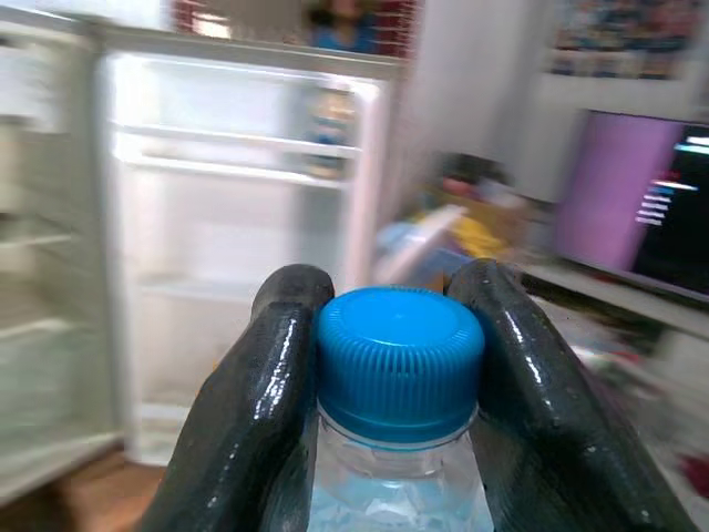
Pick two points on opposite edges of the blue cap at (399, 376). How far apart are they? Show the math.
Actual size ≈ 2.8 cm
Opposite edges: (398, 442), (402, 287)
Size in pixels = √((402 - 398)² + (442 - 287)²) = 155 px
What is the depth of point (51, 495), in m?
0.883
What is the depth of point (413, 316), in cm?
7.6
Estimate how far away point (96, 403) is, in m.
0.899
